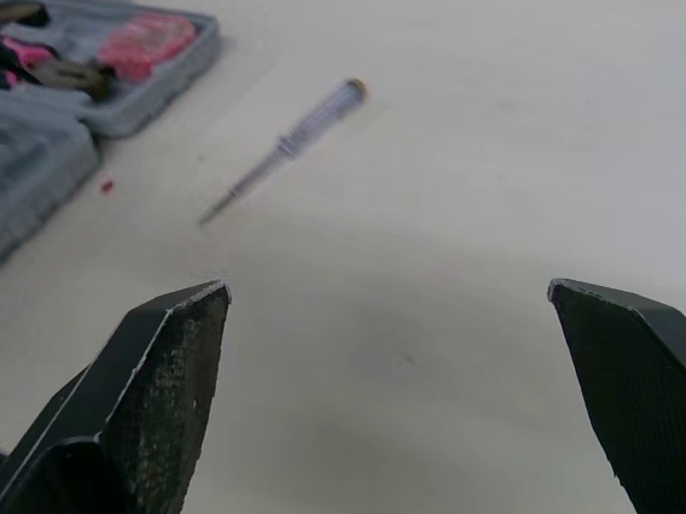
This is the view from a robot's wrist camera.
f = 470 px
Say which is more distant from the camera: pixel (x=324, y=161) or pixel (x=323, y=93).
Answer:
pixel (x=323, y=93)
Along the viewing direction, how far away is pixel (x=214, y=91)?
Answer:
about 30.4cm
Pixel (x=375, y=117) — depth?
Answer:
about 27.2cm
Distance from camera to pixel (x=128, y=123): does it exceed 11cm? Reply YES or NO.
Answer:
YES
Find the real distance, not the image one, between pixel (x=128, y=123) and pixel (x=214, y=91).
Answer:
about 6.2cm
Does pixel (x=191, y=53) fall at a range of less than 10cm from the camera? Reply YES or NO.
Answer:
NO
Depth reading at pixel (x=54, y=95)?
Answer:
about 27.3cm
